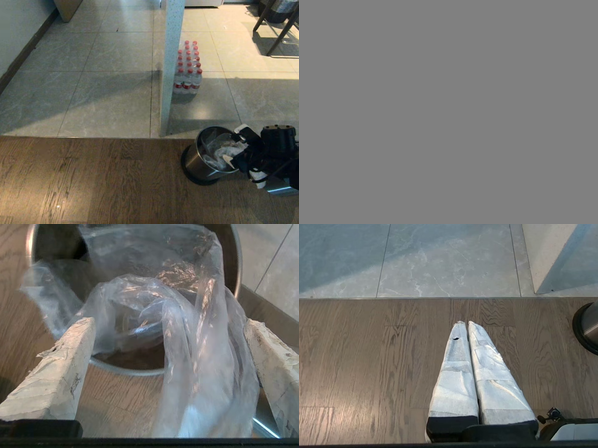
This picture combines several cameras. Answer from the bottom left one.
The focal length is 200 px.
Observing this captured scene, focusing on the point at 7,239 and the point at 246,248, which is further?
the point at 246,248

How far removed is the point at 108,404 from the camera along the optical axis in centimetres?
54.1

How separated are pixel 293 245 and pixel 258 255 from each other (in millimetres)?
130

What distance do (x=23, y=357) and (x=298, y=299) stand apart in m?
0.803

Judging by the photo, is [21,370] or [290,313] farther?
[290,313]

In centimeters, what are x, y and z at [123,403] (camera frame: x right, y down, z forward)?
(-7.2, 18.5, 54.8)

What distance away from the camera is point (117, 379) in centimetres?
53.3

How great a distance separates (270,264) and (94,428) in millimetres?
687

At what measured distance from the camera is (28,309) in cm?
46.0

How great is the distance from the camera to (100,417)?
0.543 metres

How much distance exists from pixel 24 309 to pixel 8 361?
0.128m

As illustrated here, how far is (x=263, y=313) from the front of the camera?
595 millimetres

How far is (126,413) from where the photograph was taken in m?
0.557

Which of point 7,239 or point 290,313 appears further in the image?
point 290,313

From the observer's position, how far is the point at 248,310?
58.0 centimetres

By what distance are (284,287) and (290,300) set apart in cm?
4.9

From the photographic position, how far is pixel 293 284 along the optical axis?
0.602 meters

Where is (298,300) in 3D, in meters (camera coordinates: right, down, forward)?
(0.473, -0.111, 0.617)

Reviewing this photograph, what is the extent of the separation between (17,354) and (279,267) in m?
0.748

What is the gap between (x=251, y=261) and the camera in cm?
55.7

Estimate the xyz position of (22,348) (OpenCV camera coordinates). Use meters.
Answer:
(-0.297, 0.030, 0.472)
